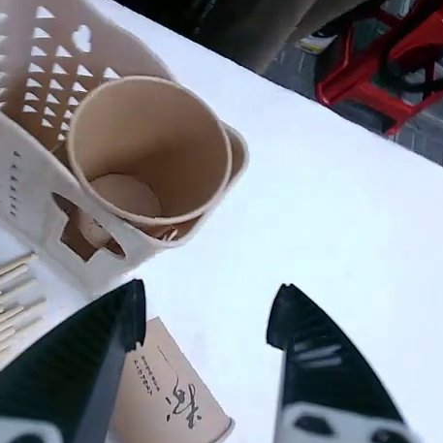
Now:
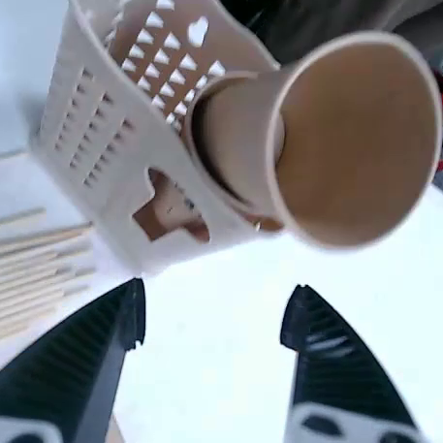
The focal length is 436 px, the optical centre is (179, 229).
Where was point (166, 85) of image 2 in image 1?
[71, 95]
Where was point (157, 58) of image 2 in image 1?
[56, 71]
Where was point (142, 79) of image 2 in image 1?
[50, 94]
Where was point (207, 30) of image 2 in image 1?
[91, 36]
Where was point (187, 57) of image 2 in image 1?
[81, 65]
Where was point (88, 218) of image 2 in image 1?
[29, 247]
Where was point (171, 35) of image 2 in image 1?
[59, 47]
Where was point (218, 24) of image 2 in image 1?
[98, 29]
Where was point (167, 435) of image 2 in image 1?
out of view
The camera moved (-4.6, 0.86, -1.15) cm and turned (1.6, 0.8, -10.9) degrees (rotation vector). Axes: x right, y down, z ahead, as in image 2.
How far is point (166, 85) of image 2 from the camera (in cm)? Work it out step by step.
Match in image 1: (71, 95)
Lens distortion: small
With the camera's turn undone = (71, 95) rotated by (-1.6, -0.8, 10.9) degrees = (92, 89)
Disparity in x = 92 - 166 = -74 px
Pixels from centre = 92 - 179 = -87 px
Depth = (focal length · move right - pixels from centre · move ahead) / disparity = (436 · (-4.6) - (-87) · (-1.15)) / (-74) = (-2005.6 - 100.05) / (-74) = -2105.65 / (-74) = 28.5 cm
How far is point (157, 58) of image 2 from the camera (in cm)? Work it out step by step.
Match in image 1: (56, 71)
Lens distortion: small
With the camera's turn undone = (56, 71) rotated by (-1.6, -0.8, 10.9) degrees = (82, 63)
Disparity in x = 82 - 157 = -75 px
Pixels from centre = 82 - 179 = -97 px
Depth = (focal length · move right - pixels from centre · move ahead) / disparity = (436 · (-4.6) - (-97) · (-1.15)) / (-75) = (-2005.6 - 111.55) / (-75) = -2117.15 / (-75) = 28.2 cm
